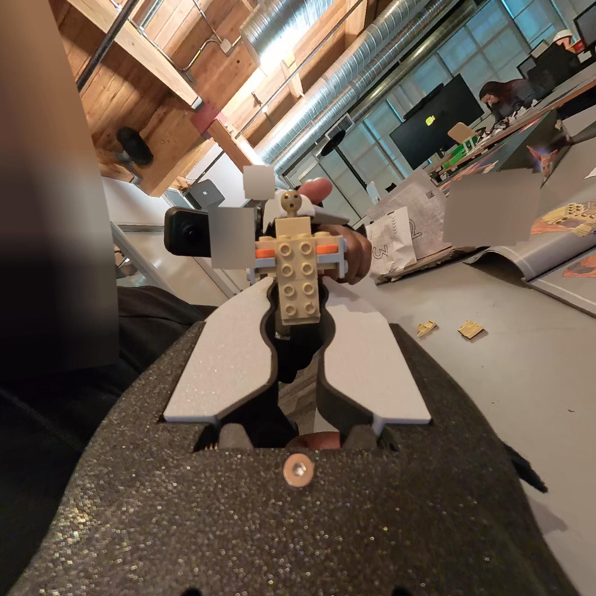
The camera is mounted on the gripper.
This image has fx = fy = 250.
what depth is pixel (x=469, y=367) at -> 0.203 m
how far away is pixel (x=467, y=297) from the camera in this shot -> 0.286 m
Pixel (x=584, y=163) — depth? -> 0.366 m
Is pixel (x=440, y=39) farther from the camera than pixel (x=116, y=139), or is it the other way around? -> pixel (x=440, y=39)
